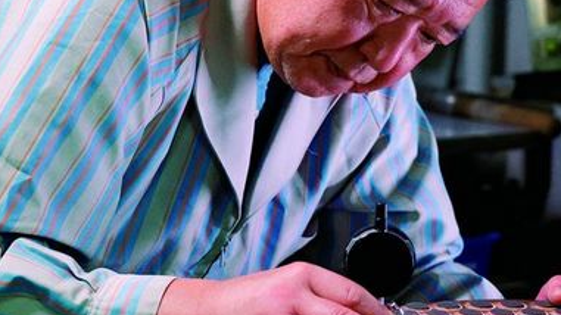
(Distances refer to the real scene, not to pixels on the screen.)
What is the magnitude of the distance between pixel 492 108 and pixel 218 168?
1.73 metres

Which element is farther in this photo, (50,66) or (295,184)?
(295,184)

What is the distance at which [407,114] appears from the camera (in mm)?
1929

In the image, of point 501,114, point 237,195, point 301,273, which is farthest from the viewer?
point 501,114

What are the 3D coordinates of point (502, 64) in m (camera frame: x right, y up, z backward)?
(0.59, 0.25, -3.65)

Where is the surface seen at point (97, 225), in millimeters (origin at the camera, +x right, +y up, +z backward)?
(-194, -73, -1463)

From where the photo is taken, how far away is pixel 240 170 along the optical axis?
5.46 ft

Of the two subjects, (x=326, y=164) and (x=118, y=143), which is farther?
(x=326, y=164)

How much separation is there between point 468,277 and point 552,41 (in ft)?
6.05

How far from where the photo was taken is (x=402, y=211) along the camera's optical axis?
1.90 metres

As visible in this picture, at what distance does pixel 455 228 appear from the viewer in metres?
1.93

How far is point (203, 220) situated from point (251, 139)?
114mm

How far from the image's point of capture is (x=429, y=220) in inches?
74.6

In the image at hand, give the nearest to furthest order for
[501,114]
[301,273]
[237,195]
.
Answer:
1. [301,273]
2. [237,195]
3. [501,114]

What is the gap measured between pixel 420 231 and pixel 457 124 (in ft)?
4.55

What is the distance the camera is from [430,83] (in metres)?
3.78

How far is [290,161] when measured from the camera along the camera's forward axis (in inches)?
69.0

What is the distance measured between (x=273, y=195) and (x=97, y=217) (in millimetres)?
353

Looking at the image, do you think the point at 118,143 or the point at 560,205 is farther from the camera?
the point at 560,205

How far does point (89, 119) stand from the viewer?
1.41m

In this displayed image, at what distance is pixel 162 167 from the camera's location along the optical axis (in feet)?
5.32

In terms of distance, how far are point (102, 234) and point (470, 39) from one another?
2308mm

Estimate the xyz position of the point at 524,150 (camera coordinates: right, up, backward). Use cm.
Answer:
(58, 2, -326)
